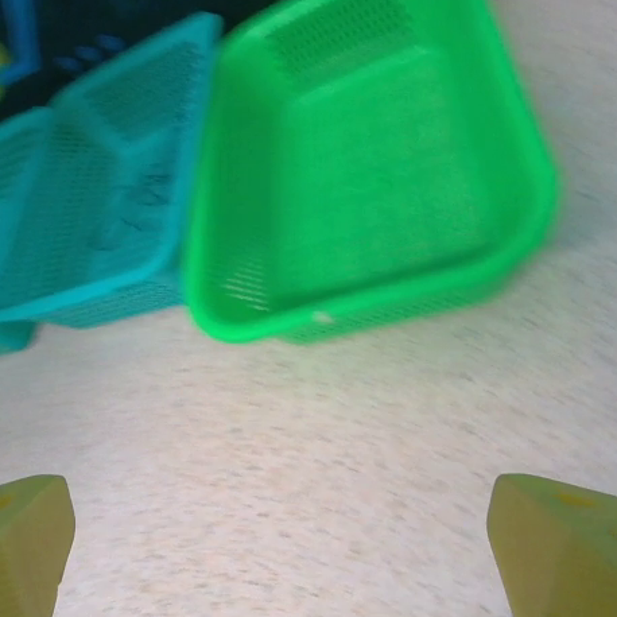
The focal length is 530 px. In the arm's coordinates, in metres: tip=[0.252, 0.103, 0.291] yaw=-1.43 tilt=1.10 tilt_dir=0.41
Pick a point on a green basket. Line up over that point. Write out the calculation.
Green basket: at (364, 179)
Spot straight below the gripper: (506, 597)
Error right in the picture ≈ -0.044 m
Error up in the picture ≈ 0.347 m
Picture right, in the arm's axes = (cos(yaw), sin(yaw)) = (cos(-1.43), sin(-1.43)) = (0.140, -0.990)
Picture up, in the arm's axes = (-sin(yaw), cos(yaw)) = (0.990, 0.140)
Move = error right · picture right + error up · picture up = -0.044 · (0.140, -0.990) + 0.347 · (0.990, 0.140) = (0.337, 0.092) m
Target = tip + move = (0.252, 0.103) + (0.337, 0.092) = (0.589, 0.195) m
Distance to move = √(0.337² + 0.092²) = 0.349 m
Lined up already (within 0.02 m)? 0.349 ≥ 0.02, so no
